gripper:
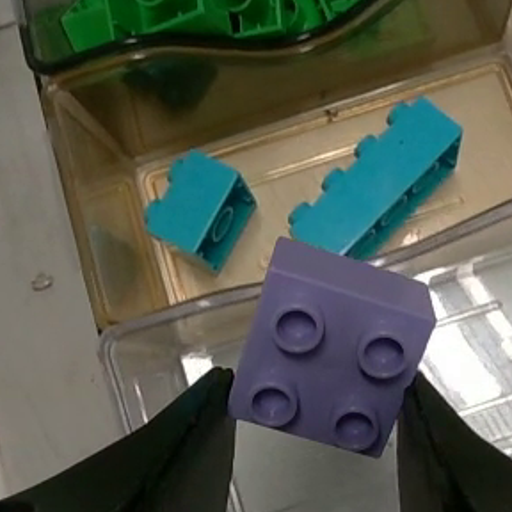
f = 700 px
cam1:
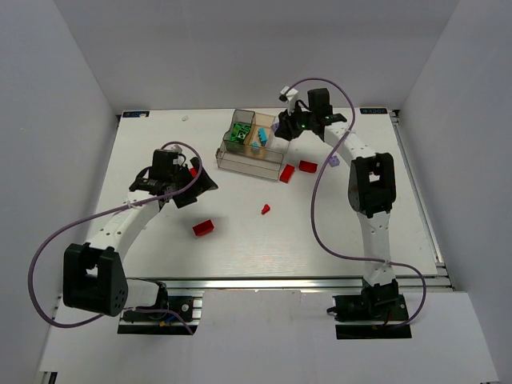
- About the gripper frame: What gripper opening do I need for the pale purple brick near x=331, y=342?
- around 3.2 cm
